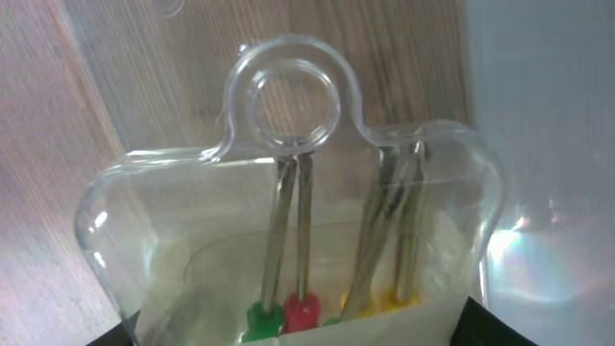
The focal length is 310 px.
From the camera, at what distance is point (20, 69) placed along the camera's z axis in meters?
0.149

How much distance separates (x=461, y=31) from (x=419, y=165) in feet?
0.177

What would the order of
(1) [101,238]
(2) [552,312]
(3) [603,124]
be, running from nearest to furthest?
1. (3) [603,124]
2. (2) [552,312]
3. (1) [101,238]

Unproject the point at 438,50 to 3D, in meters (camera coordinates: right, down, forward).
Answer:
(0.052, -0.047, 0.120)

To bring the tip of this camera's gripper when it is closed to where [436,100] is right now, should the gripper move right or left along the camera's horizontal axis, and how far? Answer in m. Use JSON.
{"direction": "right", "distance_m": 0.054}

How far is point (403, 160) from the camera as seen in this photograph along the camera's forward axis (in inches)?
5.23

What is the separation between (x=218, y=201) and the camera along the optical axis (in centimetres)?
15.3

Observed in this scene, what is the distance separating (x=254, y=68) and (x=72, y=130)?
101 mm

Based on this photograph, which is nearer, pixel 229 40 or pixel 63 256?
pixel 229 40

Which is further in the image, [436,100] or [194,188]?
[194,188]

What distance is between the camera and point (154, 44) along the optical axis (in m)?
0.136

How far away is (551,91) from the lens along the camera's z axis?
11.9 cm

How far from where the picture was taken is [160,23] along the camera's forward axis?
132mm

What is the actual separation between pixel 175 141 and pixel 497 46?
0.465 ft

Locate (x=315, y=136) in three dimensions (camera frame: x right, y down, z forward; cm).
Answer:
(0.5, -1.5, 13.6)

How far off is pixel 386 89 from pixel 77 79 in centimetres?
14.3

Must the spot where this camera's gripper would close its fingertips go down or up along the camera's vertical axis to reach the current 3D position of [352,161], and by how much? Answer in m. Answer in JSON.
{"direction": "up", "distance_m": 0.039}

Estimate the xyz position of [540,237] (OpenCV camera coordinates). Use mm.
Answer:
(105, 29, 137)

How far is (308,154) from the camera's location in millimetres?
139

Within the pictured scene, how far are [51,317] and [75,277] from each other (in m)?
0.043

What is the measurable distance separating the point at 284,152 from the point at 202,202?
0.166 feet

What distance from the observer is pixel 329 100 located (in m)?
0.130

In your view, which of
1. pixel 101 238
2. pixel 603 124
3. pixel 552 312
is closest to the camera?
pixel 603 124

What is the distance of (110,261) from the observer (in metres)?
0.177

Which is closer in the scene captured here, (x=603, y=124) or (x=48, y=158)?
(x=603, y=124)

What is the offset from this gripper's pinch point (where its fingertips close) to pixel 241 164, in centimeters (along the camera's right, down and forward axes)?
(-2.9, -3.8, 5.0)

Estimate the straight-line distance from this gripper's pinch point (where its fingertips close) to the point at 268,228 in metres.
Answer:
0.061
